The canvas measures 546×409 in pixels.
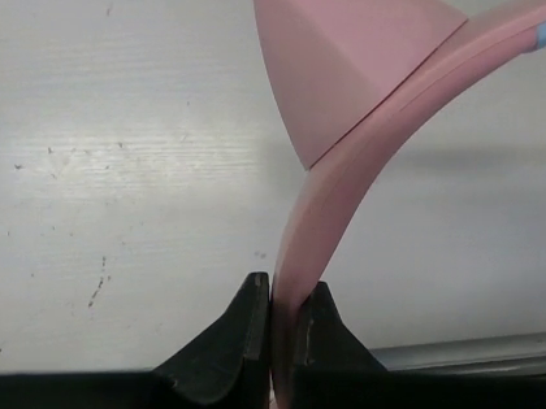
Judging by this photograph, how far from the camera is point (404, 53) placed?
10.9 centimetres

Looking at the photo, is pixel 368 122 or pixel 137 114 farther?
pixel 137 114

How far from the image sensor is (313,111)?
0.120m

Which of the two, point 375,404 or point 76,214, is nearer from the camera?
point 375,404

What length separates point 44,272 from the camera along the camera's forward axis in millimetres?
392

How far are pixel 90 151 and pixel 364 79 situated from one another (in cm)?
32.0

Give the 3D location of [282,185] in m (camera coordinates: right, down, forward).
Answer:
(0.008, -0.015, 0.396)

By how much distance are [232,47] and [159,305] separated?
20.4 centimetres

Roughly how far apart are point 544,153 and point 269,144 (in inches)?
8.76

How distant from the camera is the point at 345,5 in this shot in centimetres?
11.4

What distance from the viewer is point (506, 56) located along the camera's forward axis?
104 millimetres

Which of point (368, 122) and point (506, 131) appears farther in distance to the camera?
point (506, 131)

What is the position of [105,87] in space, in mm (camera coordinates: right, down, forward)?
(-122, -86, 389)

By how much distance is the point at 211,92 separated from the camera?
39.2cm

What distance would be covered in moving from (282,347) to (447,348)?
1.090ft

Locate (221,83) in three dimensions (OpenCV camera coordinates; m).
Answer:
(-0.038, -0.090, 0.392)

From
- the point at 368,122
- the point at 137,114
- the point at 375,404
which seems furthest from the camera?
the point at 137,114

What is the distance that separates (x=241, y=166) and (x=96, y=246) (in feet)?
0.406

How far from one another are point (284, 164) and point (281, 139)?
19 millimetres

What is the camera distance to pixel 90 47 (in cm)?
38.8

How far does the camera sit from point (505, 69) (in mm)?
398

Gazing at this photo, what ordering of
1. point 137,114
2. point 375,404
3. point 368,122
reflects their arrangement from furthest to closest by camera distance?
point 137,114, point 368,122, point 375,404

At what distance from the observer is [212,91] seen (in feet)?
1.286
